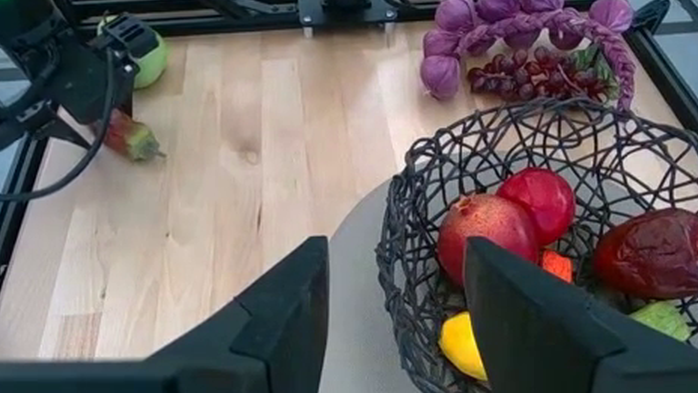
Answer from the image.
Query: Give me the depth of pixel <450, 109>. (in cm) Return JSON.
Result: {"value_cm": 56.2}
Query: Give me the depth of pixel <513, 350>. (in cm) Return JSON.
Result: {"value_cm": 7.9}
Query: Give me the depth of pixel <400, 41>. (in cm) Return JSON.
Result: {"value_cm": 62.8}
